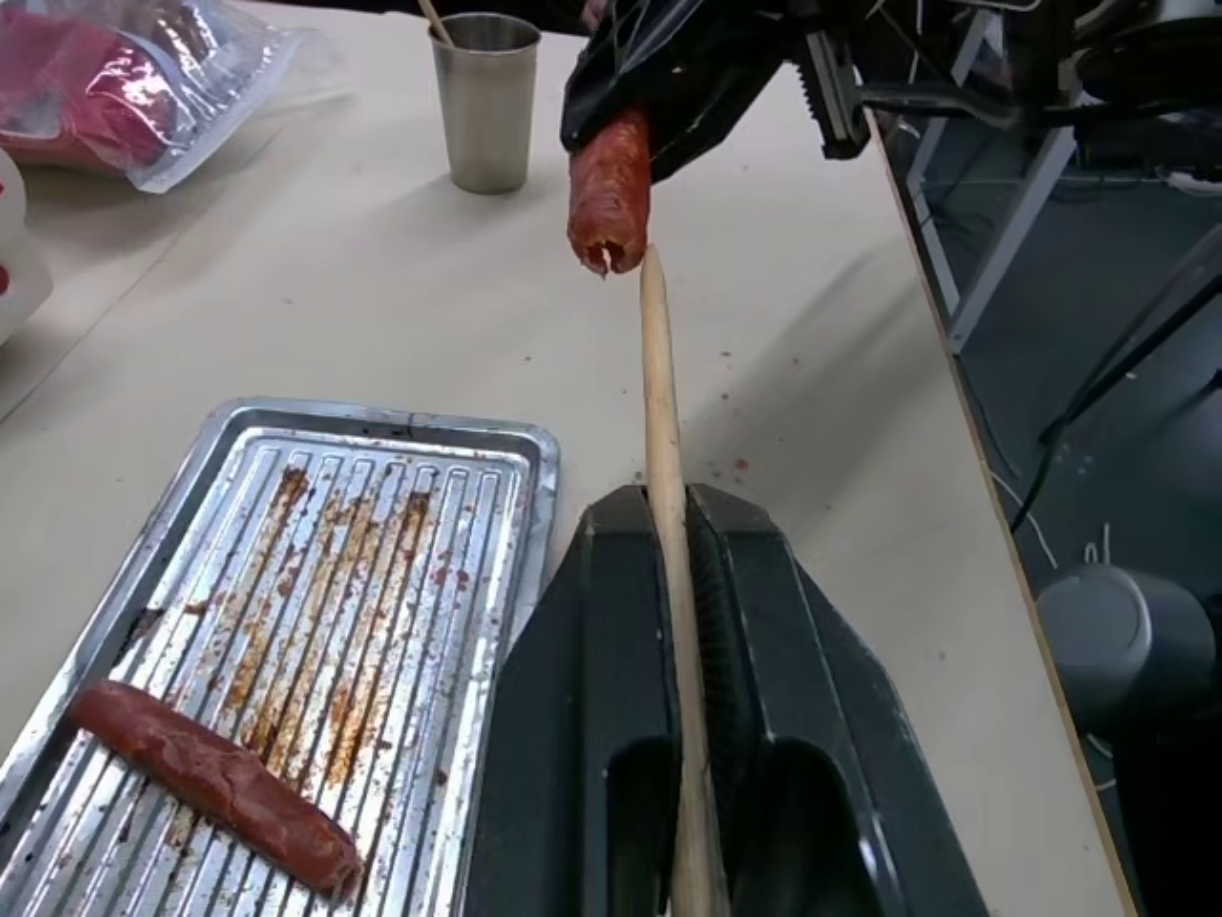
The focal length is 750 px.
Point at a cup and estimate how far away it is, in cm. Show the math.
Position in the image: (485, 102)
Edge pixels: (442, 104), (531, 104)
Apparent size = 531 − 442 = 89 px
Actual size ≈ 5.1 cm
Distance = focal length × actual size / apparent size = 750 × 5.1 / 89 = 43.0 cm
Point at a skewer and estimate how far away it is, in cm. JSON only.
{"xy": [661, 430], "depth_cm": 10.4}
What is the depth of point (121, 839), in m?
0.187
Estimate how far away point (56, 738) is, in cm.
20.6
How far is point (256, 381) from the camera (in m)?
0.320
